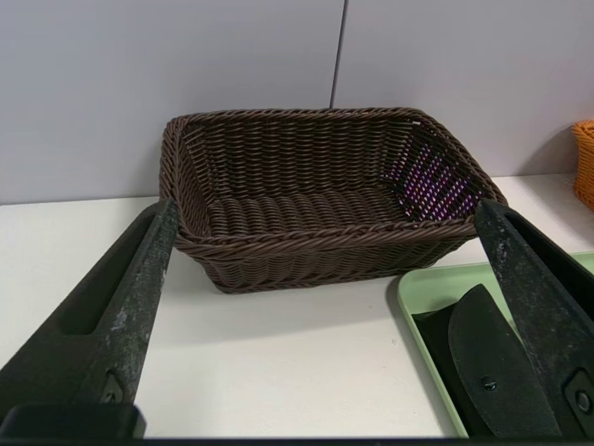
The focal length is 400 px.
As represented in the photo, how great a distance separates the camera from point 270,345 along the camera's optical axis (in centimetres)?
34.3

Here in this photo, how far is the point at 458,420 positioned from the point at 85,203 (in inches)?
17.10

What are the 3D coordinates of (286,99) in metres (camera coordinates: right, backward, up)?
(-0.011, -0.429, 0.133)

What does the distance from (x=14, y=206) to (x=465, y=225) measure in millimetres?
476

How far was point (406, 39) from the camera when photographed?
41.1 centimetres

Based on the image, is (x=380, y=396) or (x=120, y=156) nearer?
(x=380, y=396)

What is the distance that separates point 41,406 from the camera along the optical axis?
0.058m

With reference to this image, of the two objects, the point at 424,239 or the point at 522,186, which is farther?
the point at 522,186

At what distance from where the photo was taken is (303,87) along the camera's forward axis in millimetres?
423

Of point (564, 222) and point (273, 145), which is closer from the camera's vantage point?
point (273, 145)

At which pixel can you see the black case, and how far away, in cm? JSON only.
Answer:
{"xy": [491, 365], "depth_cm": 30.4}

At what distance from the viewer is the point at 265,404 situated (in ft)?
1.000

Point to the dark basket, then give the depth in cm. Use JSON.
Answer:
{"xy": [318, 247], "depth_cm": 29.8}

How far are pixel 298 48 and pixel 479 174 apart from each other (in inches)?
8.45

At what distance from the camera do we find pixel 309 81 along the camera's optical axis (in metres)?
0.420

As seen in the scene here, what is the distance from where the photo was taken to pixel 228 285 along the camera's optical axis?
35.9 centimetres

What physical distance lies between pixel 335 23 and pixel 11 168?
371 millimetres

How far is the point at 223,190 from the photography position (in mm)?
461

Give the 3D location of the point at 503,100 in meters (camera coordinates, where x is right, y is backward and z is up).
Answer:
(0.251, -0.485, 0.149)
